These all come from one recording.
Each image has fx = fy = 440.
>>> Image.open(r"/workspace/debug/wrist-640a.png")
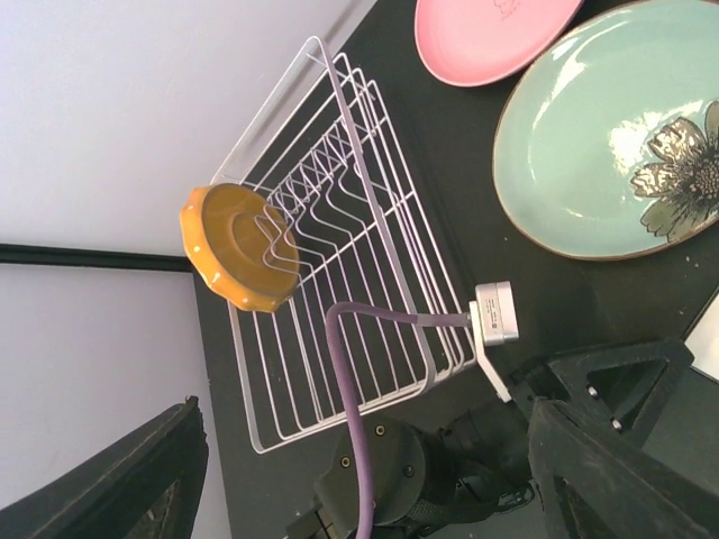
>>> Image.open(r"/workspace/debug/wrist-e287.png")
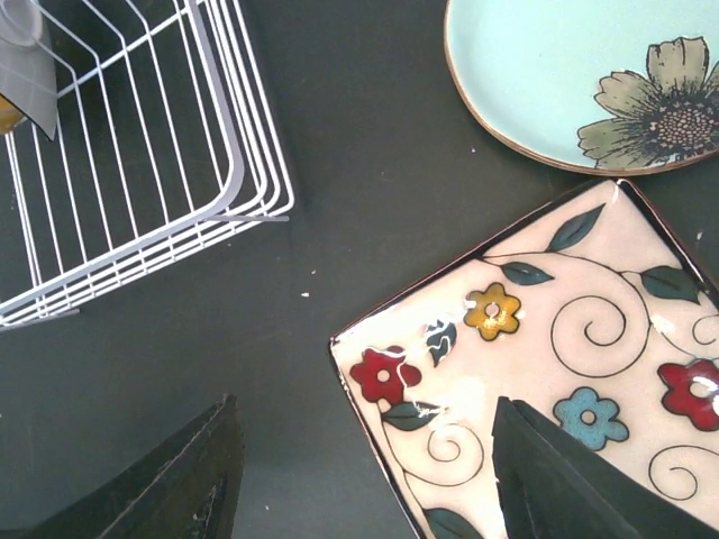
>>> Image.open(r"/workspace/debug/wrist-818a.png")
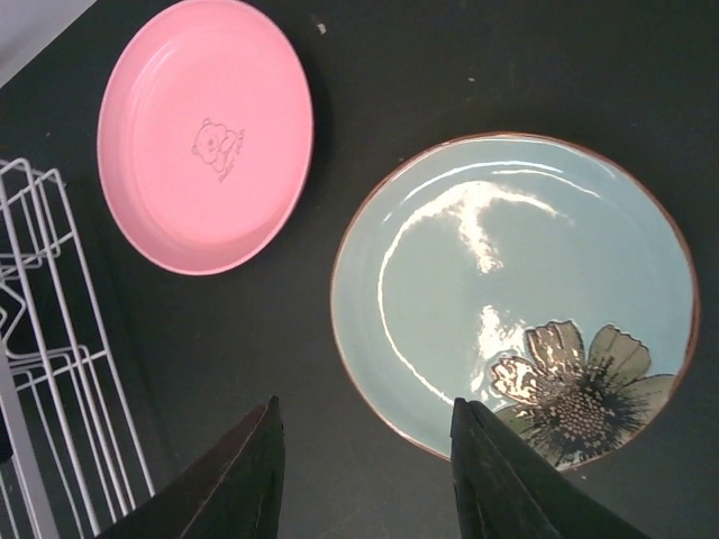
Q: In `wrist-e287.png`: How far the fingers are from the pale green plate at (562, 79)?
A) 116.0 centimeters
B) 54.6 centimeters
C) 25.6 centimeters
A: C
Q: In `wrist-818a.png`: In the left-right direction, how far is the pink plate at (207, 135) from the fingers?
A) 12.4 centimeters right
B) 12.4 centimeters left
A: B
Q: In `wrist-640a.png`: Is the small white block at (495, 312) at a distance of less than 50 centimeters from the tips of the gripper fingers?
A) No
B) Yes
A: B
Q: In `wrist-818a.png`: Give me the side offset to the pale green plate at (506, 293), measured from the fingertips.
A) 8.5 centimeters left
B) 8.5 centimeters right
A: B
